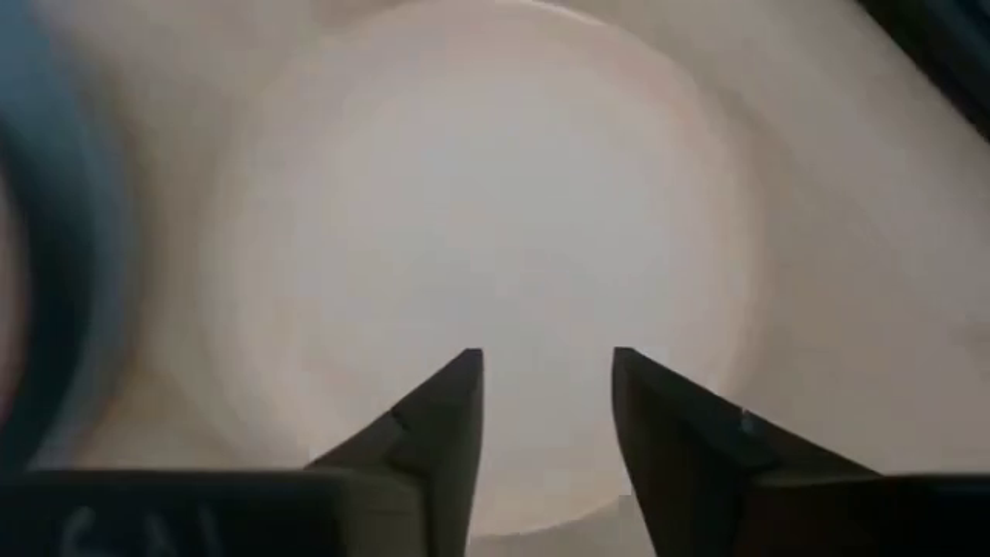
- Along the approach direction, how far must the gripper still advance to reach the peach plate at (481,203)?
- 96 mm
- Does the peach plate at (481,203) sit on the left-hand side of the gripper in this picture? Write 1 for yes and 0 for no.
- 1
